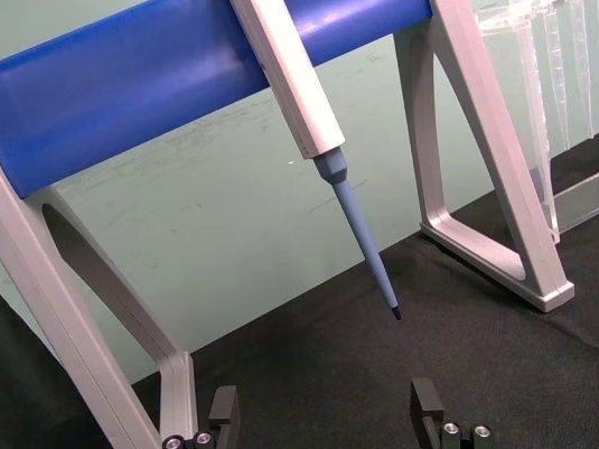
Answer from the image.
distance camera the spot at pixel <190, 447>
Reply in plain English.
From the viewpoint of this photo, the spot at pixel <190, 447> is 13.7 cm away.

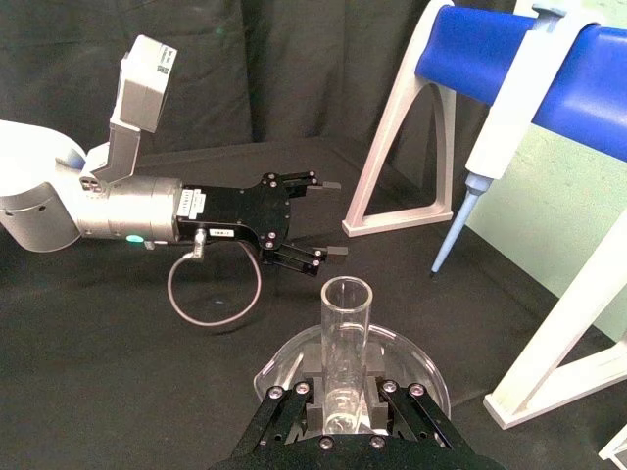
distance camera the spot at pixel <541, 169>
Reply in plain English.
From the viewpoint of this photo, the spot at pixel <541, 169> is 72.9 cm away.

